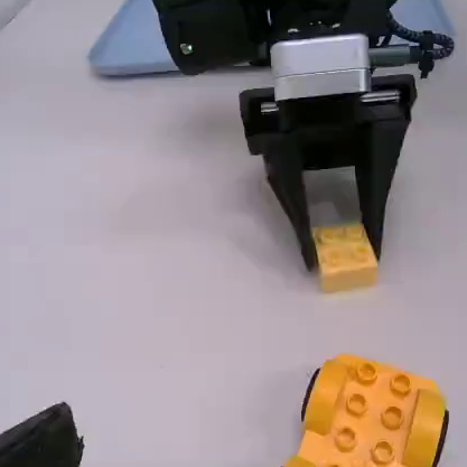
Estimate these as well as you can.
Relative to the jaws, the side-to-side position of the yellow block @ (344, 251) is 3.2 centimetres right.
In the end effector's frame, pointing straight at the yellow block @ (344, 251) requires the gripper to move down.
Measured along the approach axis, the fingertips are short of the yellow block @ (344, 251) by 16.5 centimetres.
